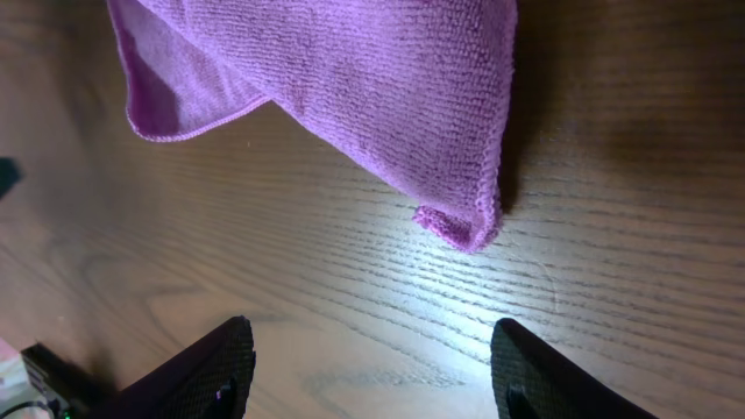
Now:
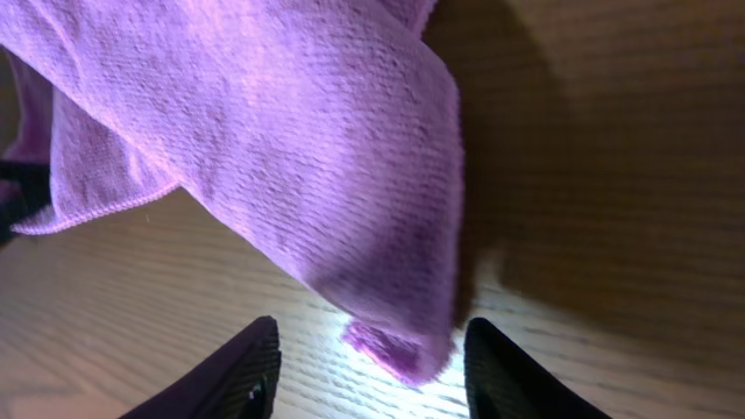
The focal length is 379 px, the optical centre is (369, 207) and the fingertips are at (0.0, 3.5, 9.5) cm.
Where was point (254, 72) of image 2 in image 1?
[339, 4]
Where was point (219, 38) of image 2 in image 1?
out of view
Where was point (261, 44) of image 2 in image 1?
out of view
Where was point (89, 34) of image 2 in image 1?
out of view
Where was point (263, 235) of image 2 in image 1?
[347, 141]
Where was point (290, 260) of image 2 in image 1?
[369, 159]
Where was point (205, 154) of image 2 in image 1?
[296, 75]
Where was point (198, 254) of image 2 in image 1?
[294, 170]
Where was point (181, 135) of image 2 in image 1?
[275, 59]
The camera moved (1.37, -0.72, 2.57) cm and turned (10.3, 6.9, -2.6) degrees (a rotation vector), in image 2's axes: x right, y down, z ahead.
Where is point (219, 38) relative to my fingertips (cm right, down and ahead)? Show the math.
In image 1: out of view, so can't triangulate
Depth by eye ≈ 12.0 cm
Right of the camera = (x − centre x) × depth / focal length = (219 − 369) × 12.0 / 379 = -4.7 cm
Down from the camera = (y − centre y) × depth / focal length = (38 − 207) × 12.0 / 379 = -5.4 cm
Offset = (right, down, depth) − fingertips = (-4.7, -5.4, 12.0) − (0.0, 3.5, 9.5) = (-4.7, -8.9, 2.5) cm
Would closing now pinch that exact spot? no
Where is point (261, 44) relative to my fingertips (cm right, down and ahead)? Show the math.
In image 1: out of view, so can't triangulate
Depth by eye ≈ 11.3 cm
Right of the camera = (x − centre x) × depth / focal length = (261 − 369) × 11.3 / 379 = -3.2 cm
Down from the camera = (y − centre y) × depth / focal length = (44 − 207) × 11.3 / 379 = -4.9 cm
Offset = (right, down, depth) − fingertips = (-3.2, -4.9, 11.3) − (0.0, 3.5, 9.5) = (-3.2, -8.4, 1.8) cm
Would closing now pinch that exact spot? no
